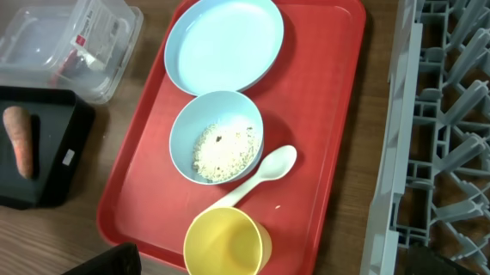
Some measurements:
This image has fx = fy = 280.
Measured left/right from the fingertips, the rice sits 58 mm to the left.
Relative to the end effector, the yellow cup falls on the left.
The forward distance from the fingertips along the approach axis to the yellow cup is 179 mm.
